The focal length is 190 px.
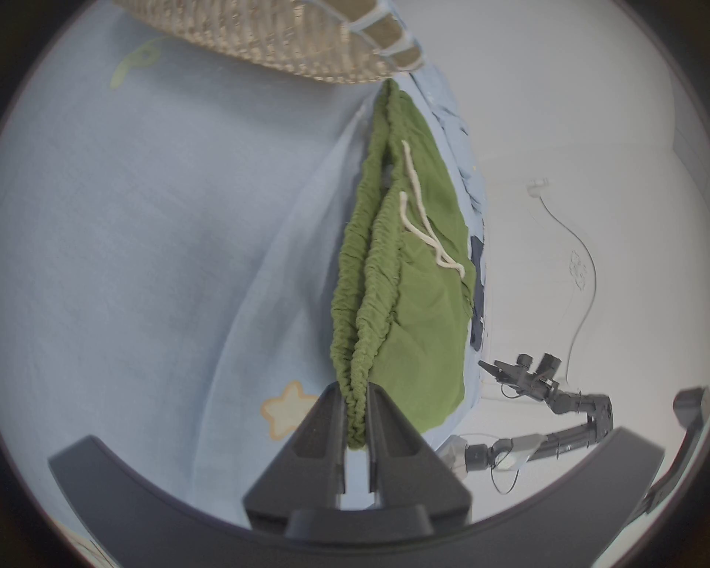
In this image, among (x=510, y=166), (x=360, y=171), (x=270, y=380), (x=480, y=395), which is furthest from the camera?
(x=510, y=166)

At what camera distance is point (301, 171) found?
4.28 inches

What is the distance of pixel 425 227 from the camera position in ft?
0.652

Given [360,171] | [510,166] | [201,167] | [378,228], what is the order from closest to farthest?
[201,167]
[378,228]
[360,171]
[510,166]

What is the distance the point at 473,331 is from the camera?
537mm

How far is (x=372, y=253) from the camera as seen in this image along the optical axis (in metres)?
0.112

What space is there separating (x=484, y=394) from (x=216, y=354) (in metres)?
1.115

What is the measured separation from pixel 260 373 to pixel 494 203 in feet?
5.170

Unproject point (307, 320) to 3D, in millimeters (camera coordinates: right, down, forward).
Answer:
(-28, 22, 111)

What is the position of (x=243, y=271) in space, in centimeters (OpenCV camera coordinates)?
(-5.3, -0.6, 8.3)

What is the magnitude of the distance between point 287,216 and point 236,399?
9.9cm

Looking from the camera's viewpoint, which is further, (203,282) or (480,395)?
(480,395)

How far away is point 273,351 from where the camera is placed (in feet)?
0.305

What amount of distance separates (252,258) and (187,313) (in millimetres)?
39

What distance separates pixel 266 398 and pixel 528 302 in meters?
1.177

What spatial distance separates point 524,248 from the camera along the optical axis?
2.891ft

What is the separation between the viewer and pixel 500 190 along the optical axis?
3.647 feet

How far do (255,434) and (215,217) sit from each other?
0.364 feet

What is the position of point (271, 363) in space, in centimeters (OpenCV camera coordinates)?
(-4.4, 4.2, 9.2)

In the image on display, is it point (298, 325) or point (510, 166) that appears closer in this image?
point (298, 325)

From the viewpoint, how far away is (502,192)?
109.8 centimetres

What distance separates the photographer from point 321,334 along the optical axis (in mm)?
118

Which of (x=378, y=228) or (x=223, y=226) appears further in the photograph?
(x=378, y=228)
